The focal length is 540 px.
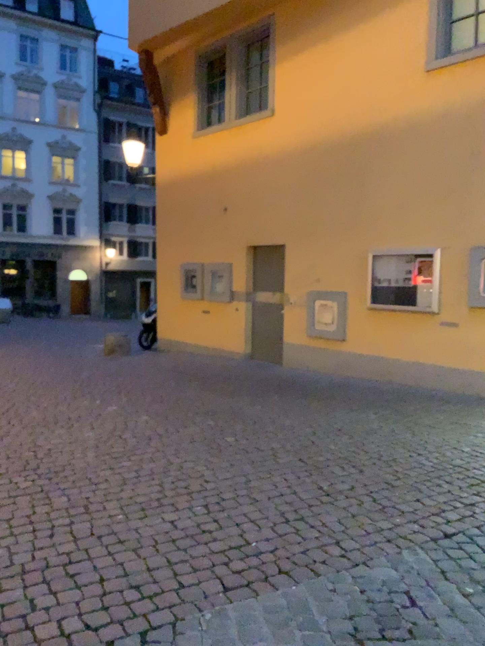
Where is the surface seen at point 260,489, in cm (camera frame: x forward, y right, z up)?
(358, 12, -115)

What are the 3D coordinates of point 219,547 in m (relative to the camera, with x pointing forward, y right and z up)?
(2.78, -0.11, -1.20)

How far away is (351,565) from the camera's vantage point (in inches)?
104

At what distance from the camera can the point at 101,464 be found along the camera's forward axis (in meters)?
3.95

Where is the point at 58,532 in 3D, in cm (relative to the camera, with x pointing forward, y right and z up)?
(291, -99, -117)

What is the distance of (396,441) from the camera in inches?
183

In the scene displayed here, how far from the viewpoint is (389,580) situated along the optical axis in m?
2.50

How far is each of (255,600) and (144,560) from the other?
2.04ft

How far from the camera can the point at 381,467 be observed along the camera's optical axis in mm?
4035

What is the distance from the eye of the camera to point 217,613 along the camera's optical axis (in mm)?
2236

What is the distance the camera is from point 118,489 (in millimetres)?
3506

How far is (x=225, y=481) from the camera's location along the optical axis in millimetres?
3699

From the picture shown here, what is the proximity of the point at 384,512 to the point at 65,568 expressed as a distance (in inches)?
71.7

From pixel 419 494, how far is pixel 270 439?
1.50m

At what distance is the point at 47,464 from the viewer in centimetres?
393
